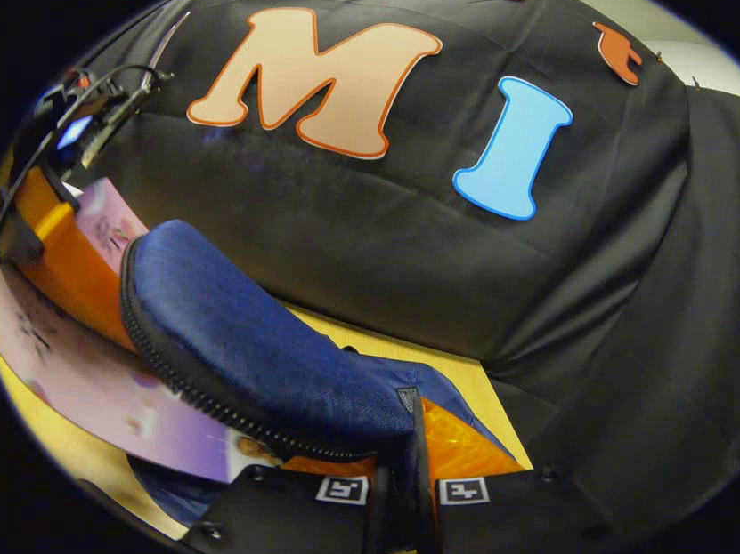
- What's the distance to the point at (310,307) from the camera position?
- 54.4 cm
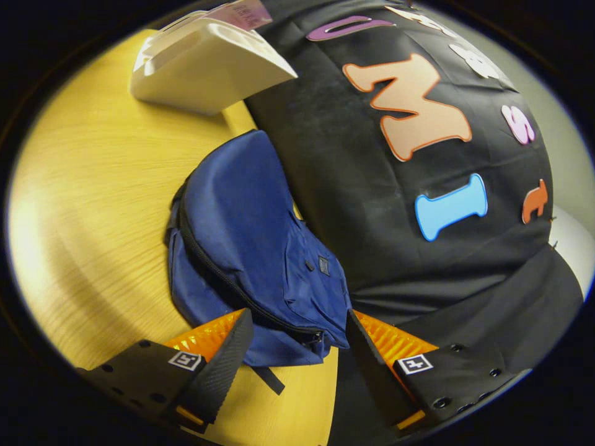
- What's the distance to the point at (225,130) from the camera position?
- 34.0 cm
